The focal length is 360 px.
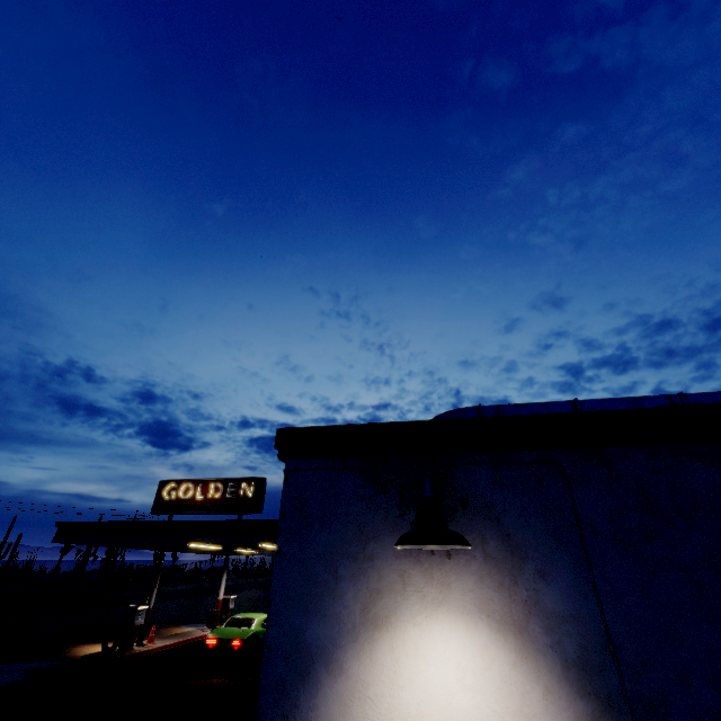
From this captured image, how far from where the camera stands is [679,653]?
2.09 metres

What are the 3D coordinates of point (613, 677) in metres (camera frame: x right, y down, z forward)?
(1.47, 1.84, 2.09)

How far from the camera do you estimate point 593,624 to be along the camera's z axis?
7.29ft

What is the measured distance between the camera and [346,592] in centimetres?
255

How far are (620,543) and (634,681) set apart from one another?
0.72 meters

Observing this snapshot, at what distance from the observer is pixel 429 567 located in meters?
2.53

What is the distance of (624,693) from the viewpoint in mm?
2037

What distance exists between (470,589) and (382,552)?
630mm

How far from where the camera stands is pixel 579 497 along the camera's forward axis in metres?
2.57

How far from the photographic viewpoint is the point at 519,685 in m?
2.15

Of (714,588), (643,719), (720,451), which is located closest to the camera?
(643,719)

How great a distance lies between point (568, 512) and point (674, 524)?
636mm

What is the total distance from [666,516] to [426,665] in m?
1.86

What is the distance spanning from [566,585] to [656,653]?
523mm

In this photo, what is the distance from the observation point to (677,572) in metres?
2.27

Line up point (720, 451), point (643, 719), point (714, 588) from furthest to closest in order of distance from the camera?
1. point (720, 451)
2. point (714, 588)
3. point (643, 719)

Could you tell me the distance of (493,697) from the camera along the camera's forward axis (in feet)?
7.02

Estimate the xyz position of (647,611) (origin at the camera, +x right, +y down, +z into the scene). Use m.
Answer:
(1.75, 1.53, 2.21)

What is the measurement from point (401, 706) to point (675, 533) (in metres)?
2.07

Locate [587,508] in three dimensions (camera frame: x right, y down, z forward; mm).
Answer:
(1593, 1039, 2529)

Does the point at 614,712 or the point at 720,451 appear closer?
the point at 614,712

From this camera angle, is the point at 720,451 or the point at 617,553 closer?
the point at 617,553
